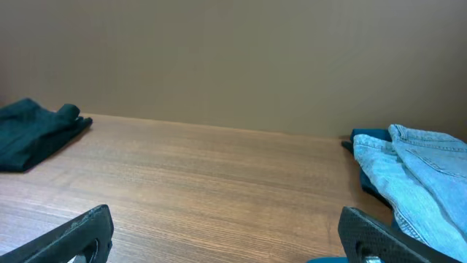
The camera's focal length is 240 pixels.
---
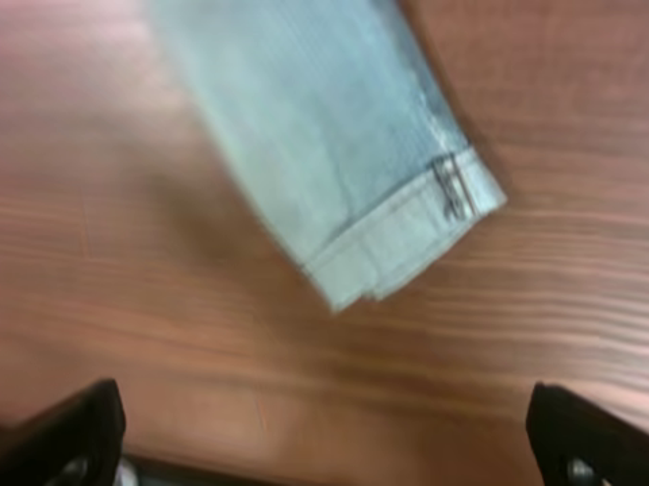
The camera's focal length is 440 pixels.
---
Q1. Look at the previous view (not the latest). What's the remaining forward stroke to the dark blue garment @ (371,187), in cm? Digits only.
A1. 25.2

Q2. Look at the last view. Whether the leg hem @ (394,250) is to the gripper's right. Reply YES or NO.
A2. YES

